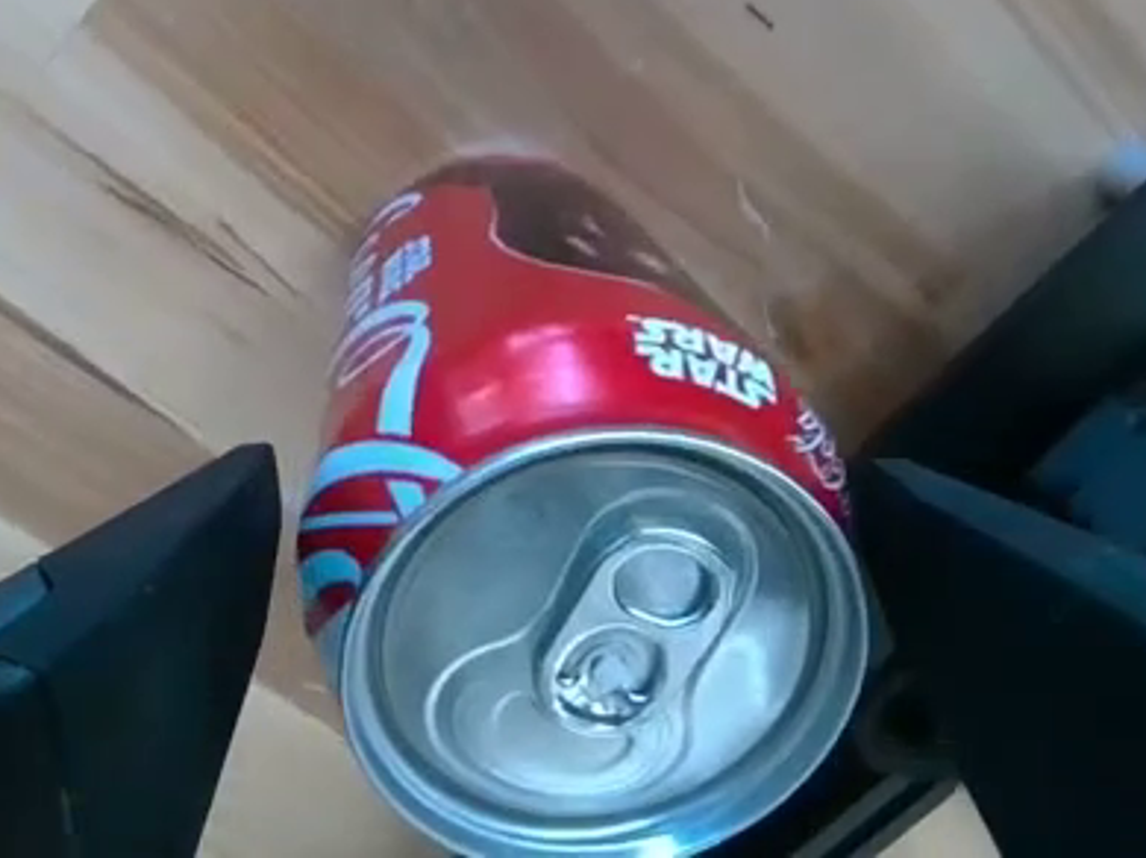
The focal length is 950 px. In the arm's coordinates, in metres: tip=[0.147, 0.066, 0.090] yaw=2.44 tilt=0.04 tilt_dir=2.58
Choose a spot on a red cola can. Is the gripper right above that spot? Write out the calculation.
Red cola can: at (556, 548)
Going straight down, the gripper lands at: (596, 489)
Error right in the picture ≈ -0.005 m
Error up in the picture ≈ -0.002 m
Picture right, in the arm's axes = (cos(yaw), sin(yaw)) = (cos(2.44), sin(2.44)) = (-0.764, 0.645)
Picture up, in the arm's axes = (-sin(yaw), cos(yaw)) = (-0.645, -0.764)
Move = error right × picture right + error up × picture up = -0.005 × (-0.764, 0.645) + (-0.002) × (-0.645, -0.764) = (0.005, -0.002) m
New position = tip + move = (0.147, 0.066) + (0.005, -0.002) = (0.152, 0.064) m
Length of the move = √(0.005² + (-0.002)²) = 0.005 m
Lined up (within 0.02 m)? 0.005 < 0.02, so yes
